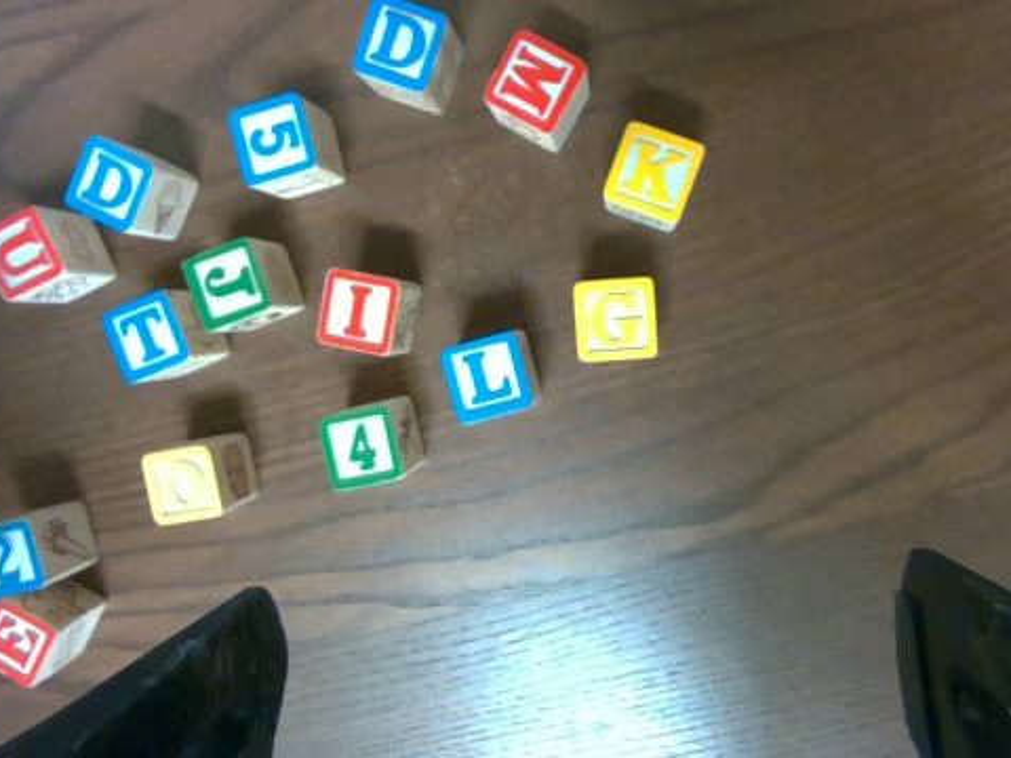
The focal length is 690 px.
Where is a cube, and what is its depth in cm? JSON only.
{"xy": [133, 190], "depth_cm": 27.0}
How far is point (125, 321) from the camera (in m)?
0.274
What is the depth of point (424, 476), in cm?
30.2
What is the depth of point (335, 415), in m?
0.272
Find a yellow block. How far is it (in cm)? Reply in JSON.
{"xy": [613, 302], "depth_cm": 25.8}
